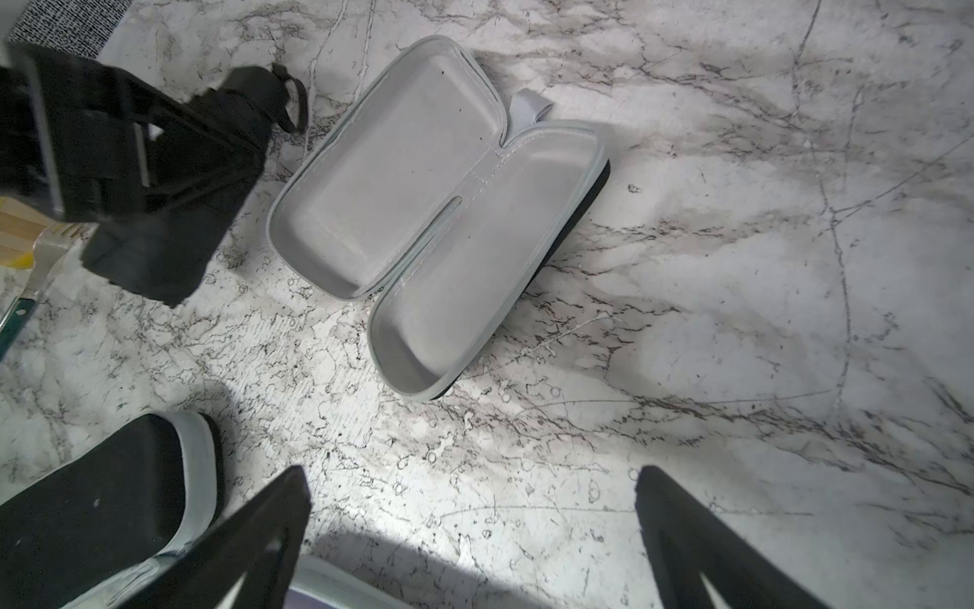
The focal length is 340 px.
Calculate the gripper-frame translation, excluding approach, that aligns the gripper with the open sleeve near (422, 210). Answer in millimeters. left by 39 mm, up by 29 mm
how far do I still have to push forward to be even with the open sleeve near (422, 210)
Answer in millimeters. 182 mm
